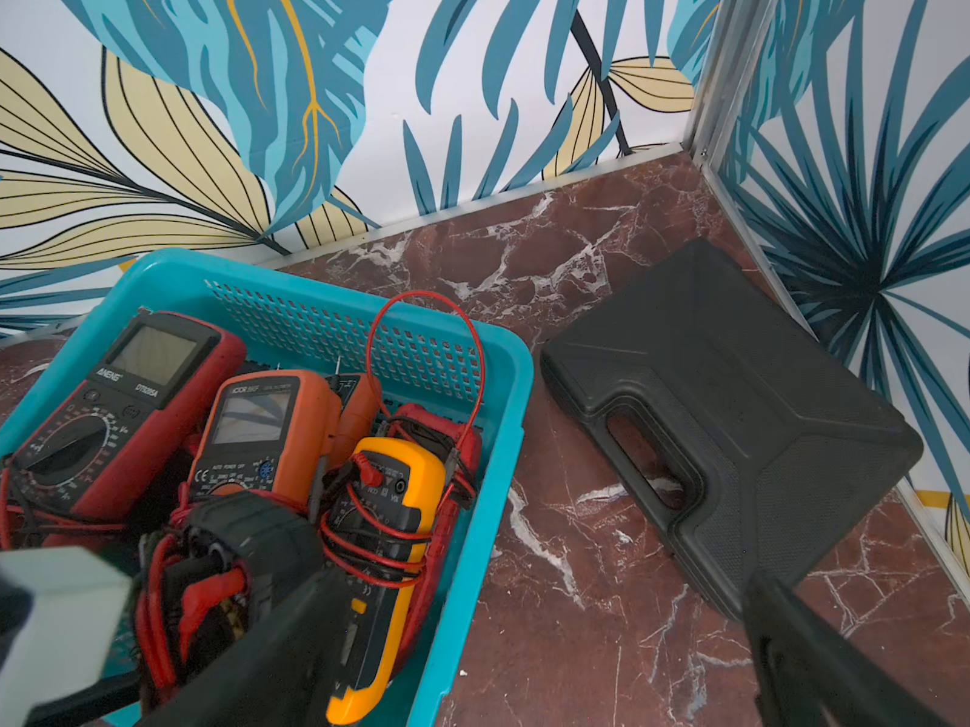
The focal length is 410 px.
(1) For a person standing where the camera is and facing the same way, which hand, left or right, is farther from the multimeter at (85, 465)?
Solution: right
(2) If the multimeter slid straight toward the gripper, which way would it move across this image, right or left?
Solution: right
